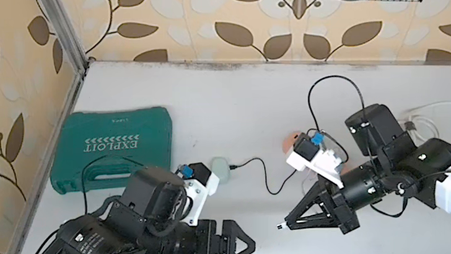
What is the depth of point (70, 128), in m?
1.036
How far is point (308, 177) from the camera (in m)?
1.013
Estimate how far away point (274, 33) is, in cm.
118.7
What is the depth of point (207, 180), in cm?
67.6
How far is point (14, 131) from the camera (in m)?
0.977
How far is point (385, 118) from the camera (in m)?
0.639
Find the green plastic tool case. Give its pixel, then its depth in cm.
(90, 152), 99.5 cm
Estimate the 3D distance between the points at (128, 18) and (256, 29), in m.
0.324
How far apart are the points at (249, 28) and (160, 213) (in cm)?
71.2
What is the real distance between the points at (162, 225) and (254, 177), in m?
0.451
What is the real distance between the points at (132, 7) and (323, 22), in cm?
48.1
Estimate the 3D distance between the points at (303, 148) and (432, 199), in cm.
18.7
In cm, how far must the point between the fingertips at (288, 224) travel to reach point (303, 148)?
13.1
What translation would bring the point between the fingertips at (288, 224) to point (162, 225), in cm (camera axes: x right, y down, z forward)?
-16.2, -3.5, -14.5
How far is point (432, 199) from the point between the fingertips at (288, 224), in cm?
22.8
